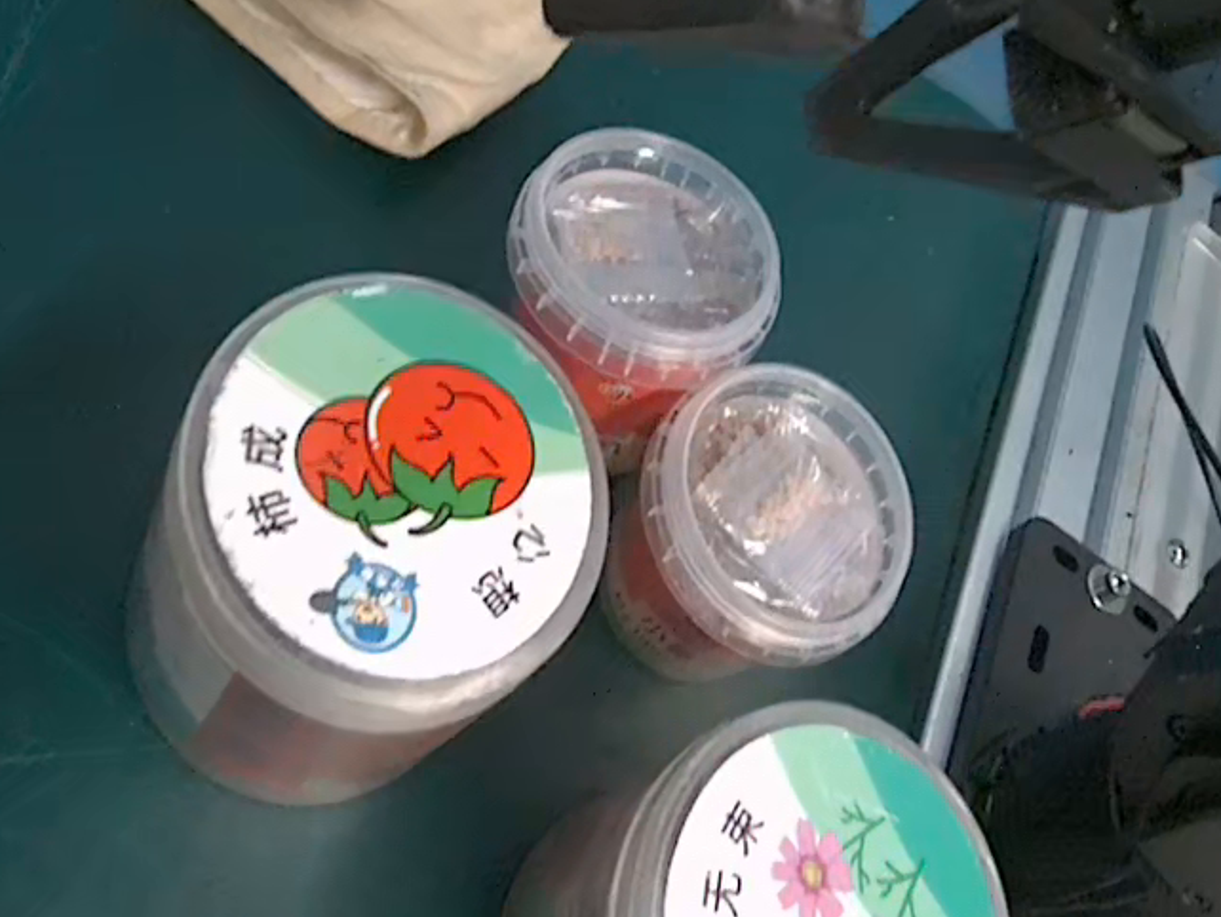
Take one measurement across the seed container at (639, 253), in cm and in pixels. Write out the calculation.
Real size ≈ 6.6 cm
Opposite edges: (556, 151), (721, 372)
Size in the image = √((721 - 556)² + (372 - 151)²) = 276 px
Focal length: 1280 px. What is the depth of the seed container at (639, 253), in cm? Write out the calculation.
Distance from the camera = focal length × real size / size in the image = 1280 × 6.6 / 276 = 30.6 cm
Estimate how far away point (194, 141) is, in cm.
34.4
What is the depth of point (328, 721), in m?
0.229
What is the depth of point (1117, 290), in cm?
50.0
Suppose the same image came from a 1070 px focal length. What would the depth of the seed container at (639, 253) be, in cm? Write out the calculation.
Distance from the camera = focal length × real size / size in the image = 1070 × 6.6 / 276 = 25.6 cm
